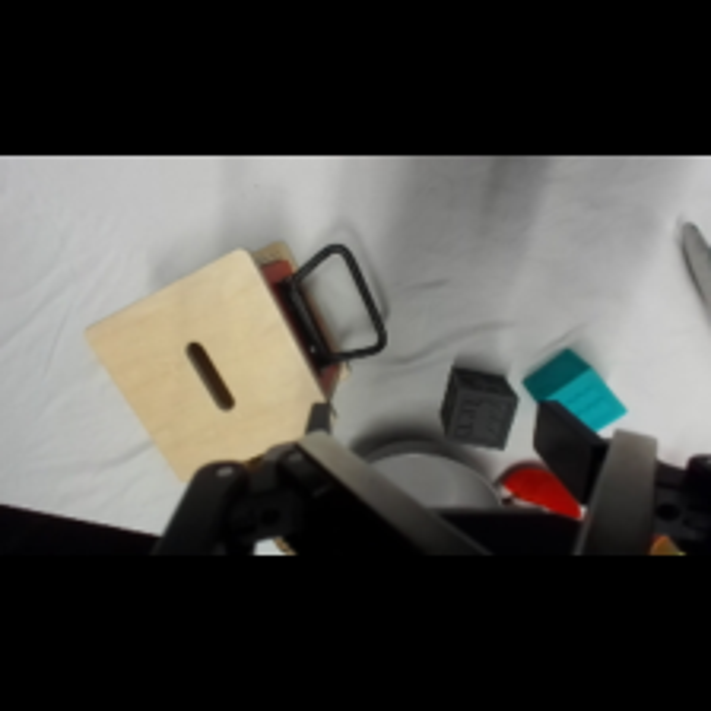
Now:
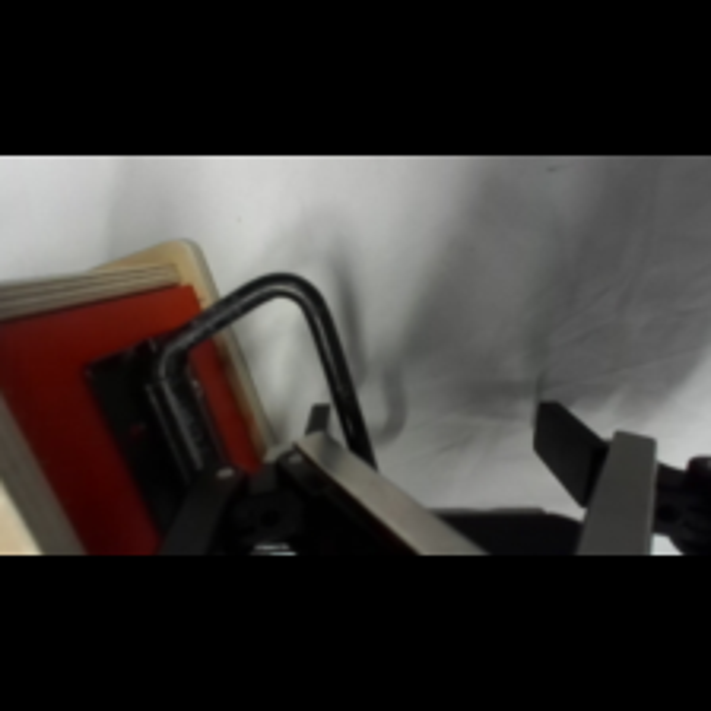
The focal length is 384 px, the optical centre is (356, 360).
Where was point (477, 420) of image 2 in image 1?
[419, 301]
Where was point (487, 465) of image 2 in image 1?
[427, 322]
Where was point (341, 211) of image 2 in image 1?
[346, 218]
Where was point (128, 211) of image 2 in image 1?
[252, 231]
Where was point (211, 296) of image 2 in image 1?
[294, 263]
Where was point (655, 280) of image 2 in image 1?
[476, 227]
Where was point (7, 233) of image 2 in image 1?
[193, 250]
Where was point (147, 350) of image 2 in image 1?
[285, 281]
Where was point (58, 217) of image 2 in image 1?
[218, 239]
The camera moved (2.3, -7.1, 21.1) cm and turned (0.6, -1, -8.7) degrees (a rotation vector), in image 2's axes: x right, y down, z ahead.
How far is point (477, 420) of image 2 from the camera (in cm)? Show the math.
Same point in image 1: (419, 301)
Lens distortion: small
Corrected for the turn = (419, 301) rotated by (-0.6, 1, 8.7) degrees = (434, 316)
Shift in y = 316 - 420 = -104 px
Pixels from centre = 316 - 360 = -44 px
Depth = (focal length * move down - pixels from centre * move ahead) / shift = (384 * (-7.1) - (-44) * 21.1) / (-104) = (-2726.4 - (-928.4)) / (-104) = -1798 / (-104) = 17.3 cm
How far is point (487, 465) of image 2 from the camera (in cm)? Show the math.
Same point in image 1: (427, 322)
Lens distortion: small
Corrected for the turn = (427, 322) rotated by (-0.6, 1, 8.7) degrees = (439, 338)
Shift in y = 338 - 465 = -127 px
Pixels from centre = 338 - 360 = -22 px
Depth = (focal length * move down - pixels from centre * move ahead) / shift = (384 * (-7.1) - (-22) * 21.1) / (-127) = (-2726.4 - (-464.2)) / (-127) = -2262.2 / (-127) = 17.8 cm
